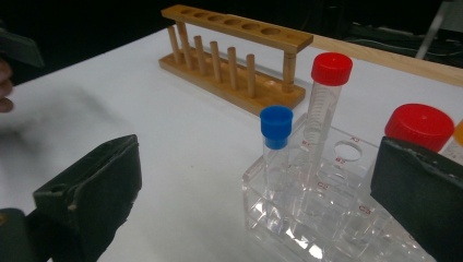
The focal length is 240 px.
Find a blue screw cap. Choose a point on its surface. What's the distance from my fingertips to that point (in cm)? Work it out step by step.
Where the fingertips would meet: at (249, 144), depth ≈ 11.2 cm
Blue screw cap: at (275, 114), depth ≈ 11.9 cm
Ahead = object depth − fingertip depth = 11.9 − 11.2 = 0.7 cm
Right of the fingertips ≈ 1.3 cm
Down from the fingertips ≈ -1.5 cm
Straight-line distance = √(ahead² + right² + down²) = √(0.7² + 1.3² + (-1.5)²) = 2.1 cm
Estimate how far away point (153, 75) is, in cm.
39.3
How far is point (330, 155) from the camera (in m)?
0.156
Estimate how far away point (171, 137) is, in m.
0.282
